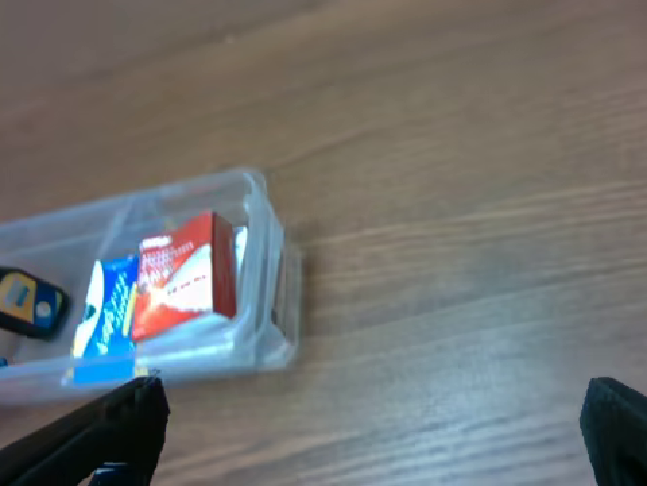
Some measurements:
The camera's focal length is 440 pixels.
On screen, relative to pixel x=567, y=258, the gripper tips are lower.
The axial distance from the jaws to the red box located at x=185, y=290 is 20 centimetres.
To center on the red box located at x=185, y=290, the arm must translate left.
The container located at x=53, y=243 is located 41 centimetres from the end effector's fingertips.
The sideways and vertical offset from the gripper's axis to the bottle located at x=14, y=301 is 32 centimetres to the left and 14 centimetres down.
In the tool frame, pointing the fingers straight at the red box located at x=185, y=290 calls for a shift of 13 centimetres to the left and 9 centimetres down.
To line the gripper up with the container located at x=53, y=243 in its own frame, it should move 29 centimetres to the left and 9 centimetres down.
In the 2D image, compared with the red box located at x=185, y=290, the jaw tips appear lower.
